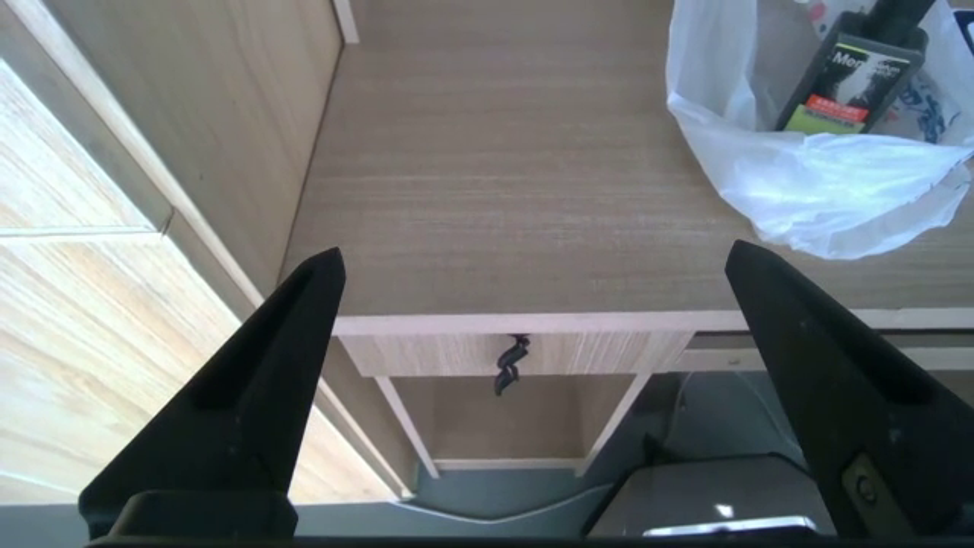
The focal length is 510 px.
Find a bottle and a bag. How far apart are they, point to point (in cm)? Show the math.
Bottle: at (868, 61), depth ~ 34.9 cm
Bag: at (840, 195), depth ~ 31.9 cm
Gap across the image ~ 10.6 cm
Depth gap = 34.9 - 31.9 = 3.0 cm
Total distance = sqrt(gap across the image**2 + depth gap**2) = sqrt(10.6**2 + 3.0**2) = 11.0 cm
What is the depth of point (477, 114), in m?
0.44
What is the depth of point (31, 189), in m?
0.22
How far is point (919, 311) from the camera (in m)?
0.34
